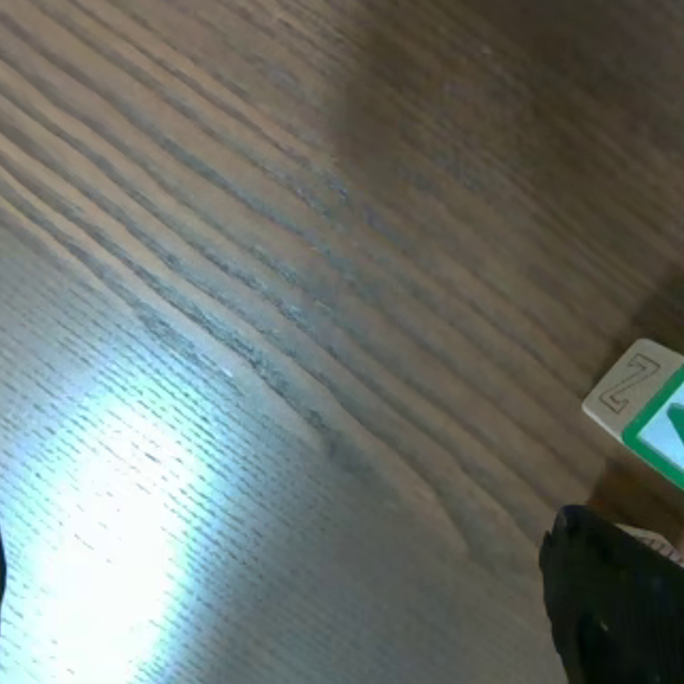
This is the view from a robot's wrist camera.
State whether the green block at [680, 425] appears left or right of the gripper.
[A] left [B] right
[B] right

fingertips to the green block at [680, 425], forward component along the approach axis only?
[A] 12.9 centimetres [B] 8.9 centimetres
[B] 8.9 centimetres

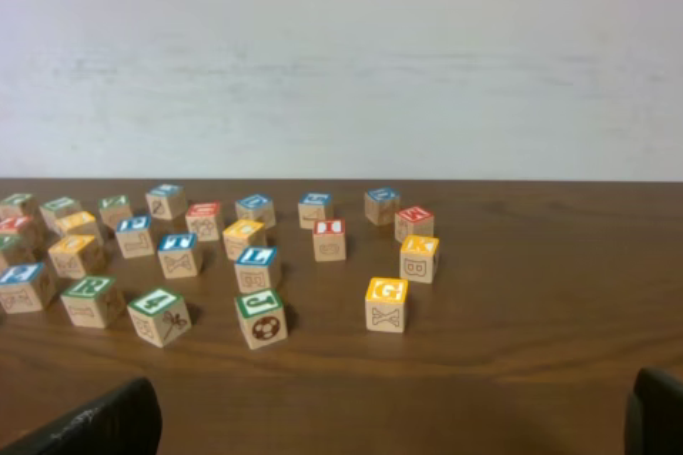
fingertips to the yellow block, forward component along the approach axis only?
[A] 22.7 centimetres [B] 11.2 centimetres [C] 94.0 centimetres [D] 46.2 centimetres
[A] 22.7 centimetres

